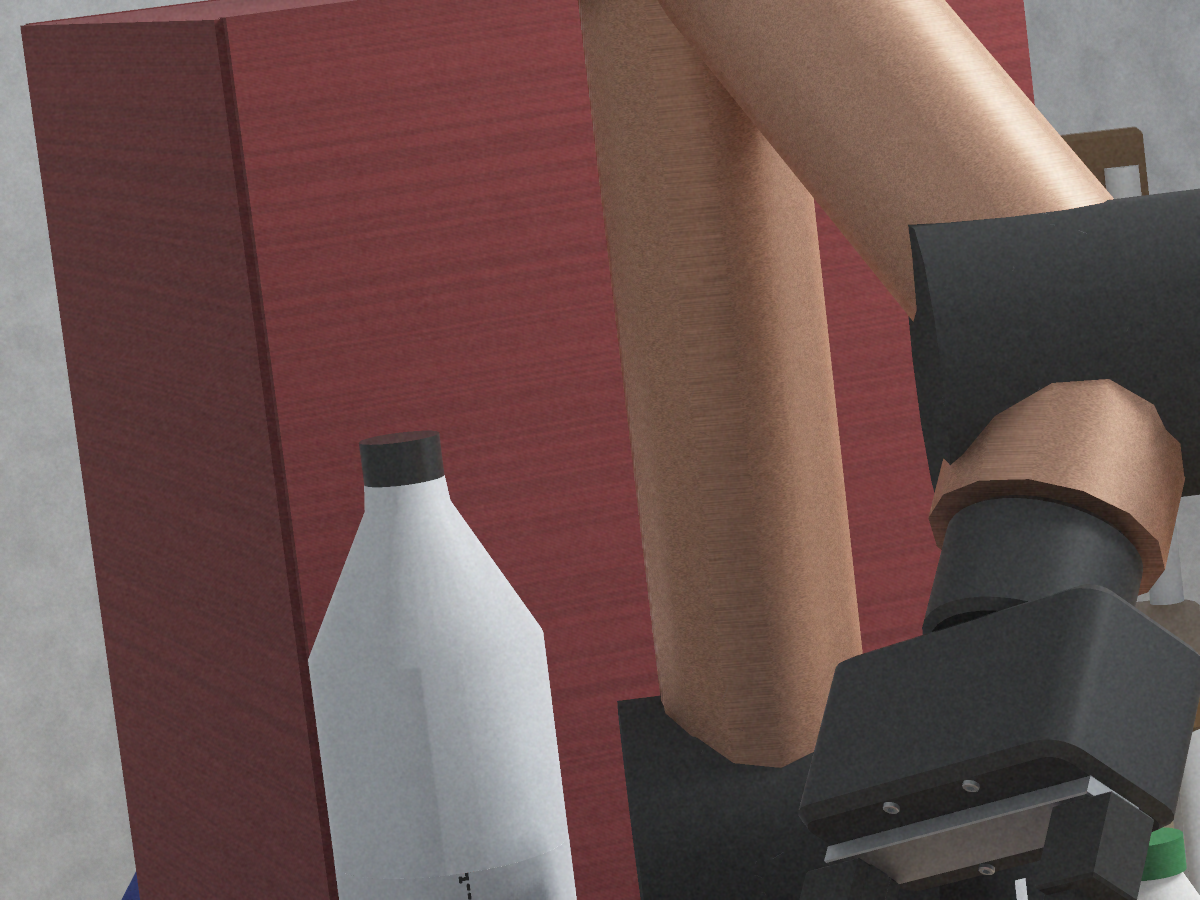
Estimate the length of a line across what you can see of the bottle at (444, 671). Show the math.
True size ~ 8.7 cm
Opposite edges: (312, 688), (546, 658)
Size in pixels = sqrt((546 - 312)**2 + (688 - 658)**2) = 236 px
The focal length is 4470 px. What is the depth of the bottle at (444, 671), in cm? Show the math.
Distance from the camera = focal length * true size / size in pixels = 4470 * 8.7 / 236 = 164.8 cm
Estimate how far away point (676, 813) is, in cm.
155.0
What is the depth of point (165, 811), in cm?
196.8
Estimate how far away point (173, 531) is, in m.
1.869
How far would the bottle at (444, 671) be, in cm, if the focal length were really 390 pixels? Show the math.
Distance from the camera = focal length * true size / size in pixels = 390 * 8.7 / 236 = 14.4 cm
